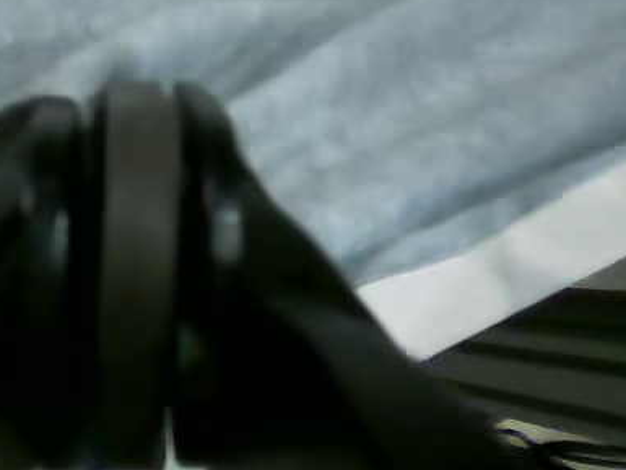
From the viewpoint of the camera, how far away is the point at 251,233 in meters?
0.097

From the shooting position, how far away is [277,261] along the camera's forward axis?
3.71 inches

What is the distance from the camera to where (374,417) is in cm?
7.4

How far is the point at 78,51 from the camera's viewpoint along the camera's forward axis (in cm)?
27.3

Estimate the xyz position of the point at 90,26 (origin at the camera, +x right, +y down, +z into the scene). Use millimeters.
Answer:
(-72, -67, 275)

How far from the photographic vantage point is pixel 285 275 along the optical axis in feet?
0.304

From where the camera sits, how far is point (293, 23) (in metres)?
0.297

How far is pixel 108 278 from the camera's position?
3.79 inches

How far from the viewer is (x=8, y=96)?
262 millimetres

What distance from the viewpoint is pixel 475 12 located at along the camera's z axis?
0.323m
